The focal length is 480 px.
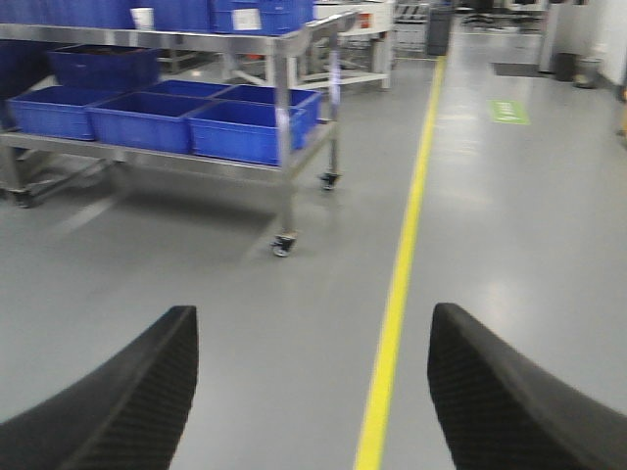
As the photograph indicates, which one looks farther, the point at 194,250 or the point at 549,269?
the point at 549,269

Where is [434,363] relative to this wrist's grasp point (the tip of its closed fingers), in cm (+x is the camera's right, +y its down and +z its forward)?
(3.2, 0.8, 1.0)

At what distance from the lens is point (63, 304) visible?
6.177ft

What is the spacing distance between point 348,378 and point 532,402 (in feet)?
4.276

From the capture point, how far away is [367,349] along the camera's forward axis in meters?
1.413

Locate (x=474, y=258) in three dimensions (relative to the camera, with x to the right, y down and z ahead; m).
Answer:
(0.608, 0.149, 1.835)

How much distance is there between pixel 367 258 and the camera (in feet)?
6.086

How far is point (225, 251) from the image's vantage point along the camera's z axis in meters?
1.876

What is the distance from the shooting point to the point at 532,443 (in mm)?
71

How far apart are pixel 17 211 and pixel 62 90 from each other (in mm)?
685

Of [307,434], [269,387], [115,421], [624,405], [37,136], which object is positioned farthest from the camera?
[37,136]

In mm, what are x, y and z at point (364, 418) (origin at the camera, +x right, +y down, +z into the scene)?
(125, 484, 1185)

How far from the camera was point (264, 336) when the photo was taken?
1.462 meters

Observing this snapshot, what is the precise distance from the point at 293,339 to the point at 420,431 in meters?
0.436

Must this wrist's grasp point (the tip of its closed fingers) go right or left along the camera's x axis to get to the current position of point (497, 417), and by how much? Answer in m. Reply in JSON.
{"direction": "right", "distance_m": 0.032}

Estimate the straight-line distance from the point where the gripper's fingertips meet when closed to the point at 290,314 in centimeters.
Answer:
146.3

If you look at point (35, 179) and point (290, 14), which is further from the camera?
point (35, 179)

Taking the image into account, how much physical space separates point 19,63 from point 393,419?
2566 millimetres

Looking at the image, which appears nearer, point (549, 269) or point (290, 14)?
point (290, 14)

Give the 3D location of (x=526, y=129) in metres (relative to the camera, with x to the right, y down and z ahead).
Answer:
(1.687, -0.713, 3.866)

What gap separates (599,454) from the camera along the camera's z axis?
0.061 metres

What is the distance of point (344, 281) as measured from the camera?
5.659ft

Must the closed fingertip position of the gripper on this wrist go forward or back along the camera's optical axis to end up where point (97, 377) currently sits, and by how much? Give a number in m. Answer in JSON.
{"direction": "back", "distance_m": 0.037}

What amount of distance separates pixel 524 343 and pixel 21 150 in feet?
8.471

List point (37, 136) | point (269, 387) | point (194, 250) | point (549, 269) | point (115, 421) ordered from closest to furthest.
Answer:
1. point (115, 421)
2. point (269, 387)
3. point (194, 250)
4. point (549, 269)
5. point (37, 136)

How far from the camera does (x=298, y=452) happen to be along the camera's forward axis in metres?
1.109

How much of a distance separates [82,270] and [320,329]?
1177 millimetres
